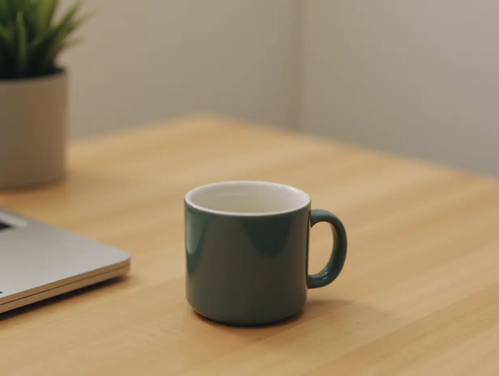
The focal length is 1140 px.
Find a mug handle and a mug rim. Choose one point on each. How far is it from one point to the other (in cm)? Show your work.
Mug handle: pixel (335, 251), depth ≈ 83.1 cm
Mug rim: pixel (247, 213), depth ≈ 80.4 cm
Gap in the image plane ≈ 7.1 cm
Depth gap = 83.1 - 80.4 = 2.7 cm
Total distance = √(gap in the image plane² + depth gap²) = √(7.1² + 2.7²) = 7.6 cm
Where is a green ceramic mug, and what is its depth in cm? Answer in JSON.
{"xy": [253, 250], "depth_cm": 77.6}
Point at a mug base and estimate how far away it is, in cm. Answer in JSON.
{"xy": [250, 322], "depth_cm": 79.0}
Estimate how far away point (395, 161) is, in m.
1.21
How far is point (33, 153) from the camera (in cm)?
111.3
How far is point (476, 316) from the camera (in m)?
0.81
